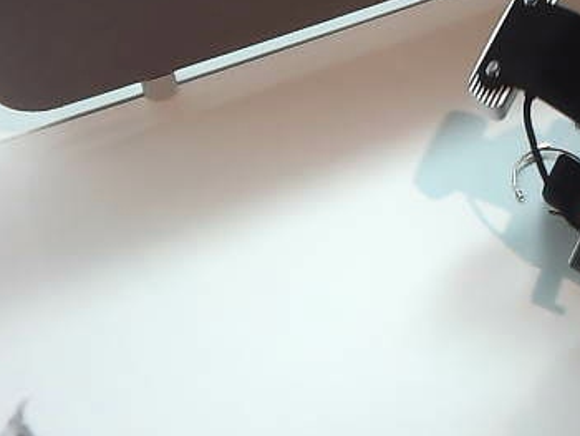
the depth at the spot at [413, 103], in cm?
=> 52.7 centimeters
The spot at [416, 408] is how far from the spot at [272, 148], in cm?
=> 20.3 centimeters
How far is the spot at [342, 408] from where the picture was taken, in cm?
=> 39.5 centimeters
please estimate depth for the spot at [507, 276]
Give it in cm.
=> 43.5 centimeters
